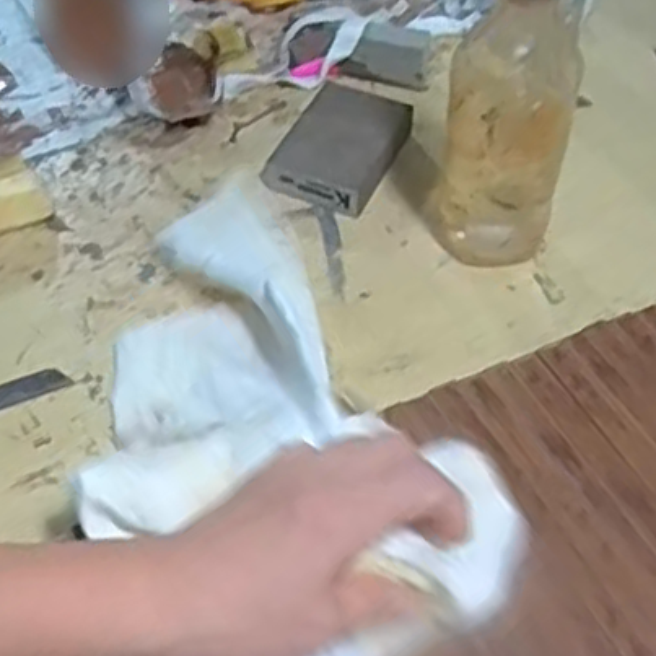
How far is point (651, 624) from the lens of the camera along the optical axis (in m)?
0.42

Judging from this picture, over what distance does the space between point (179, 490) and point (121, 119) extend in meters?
0.40

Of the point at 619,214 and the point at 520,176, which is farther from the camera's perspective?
the point at 619,214

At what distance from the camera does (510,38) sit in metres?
0.52

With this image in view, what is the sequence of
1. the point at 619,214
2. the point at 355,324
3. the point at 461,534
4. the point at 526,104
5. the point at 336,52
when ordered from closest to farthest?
the point at 461,534, the point at 526,104, the point at 355,324, the point at 619,214, the point at 336,52

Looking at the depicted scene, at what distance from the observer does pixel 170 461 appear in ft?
1.46

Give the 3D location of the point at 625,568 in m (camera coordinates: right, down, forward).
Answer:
(0.134, 0.108, 0.435)

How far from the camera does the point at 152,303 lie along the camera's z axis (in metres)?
0.61

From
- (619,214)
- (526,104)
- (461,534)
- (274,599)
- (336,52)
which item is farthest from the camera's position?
(336,52)

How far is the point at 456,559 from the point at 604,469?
0.326ft

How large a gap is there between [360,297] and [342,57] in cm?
22.1

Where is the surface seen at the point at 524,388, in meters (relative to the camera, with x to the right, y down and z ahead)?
(0.101, 0.031, 0.498)

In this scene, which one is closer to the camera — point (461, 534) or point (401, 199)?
point (461, 534)

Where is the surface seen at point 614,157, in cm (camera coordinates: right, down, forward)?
(20.5, -12.2, 70.3)

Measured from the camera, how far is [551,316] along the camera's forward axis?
0.61 metres

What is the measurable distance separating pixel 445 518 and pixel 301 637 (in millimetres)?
78

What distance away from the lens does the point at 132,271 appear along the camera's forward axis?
63.0 cm

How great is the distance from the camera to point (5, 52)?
78.8cm

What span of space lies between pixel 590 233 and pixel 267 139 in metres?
0.24

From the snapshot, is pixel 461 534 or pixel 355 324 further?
pixel 355 324

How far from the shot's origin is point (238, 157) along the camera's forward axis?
0.70m

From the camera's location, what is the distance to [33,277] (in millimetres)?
625

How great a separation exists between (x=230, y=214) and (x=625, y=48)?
362 millimetres
